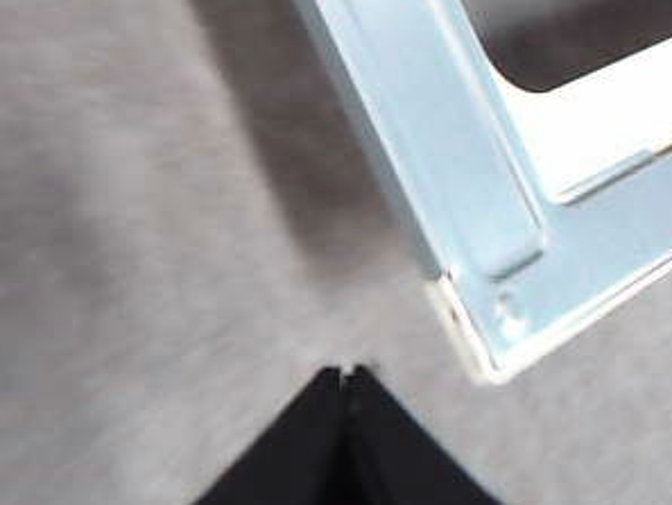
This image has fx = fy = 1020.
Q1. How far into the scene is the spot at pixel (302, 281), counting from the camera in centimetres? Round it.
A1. Depth: 21 centimeters.

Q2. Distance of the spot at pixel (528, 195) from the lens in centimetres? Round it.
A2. I'd estimate 19 centimeters.

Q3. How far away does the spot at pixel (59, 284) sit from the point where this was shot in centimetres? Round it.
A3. I'd say 18 centimeters.

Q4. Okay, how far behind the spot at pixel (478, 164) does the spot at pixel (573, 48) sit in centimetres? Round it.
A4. by 8 centimeters

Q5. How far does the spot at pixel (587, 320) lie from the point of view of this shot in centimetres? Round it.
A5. Close to 19 centimeters.

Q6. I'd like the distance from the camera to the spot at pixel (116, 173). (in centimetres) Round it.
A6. Roughly 19 centimeters.

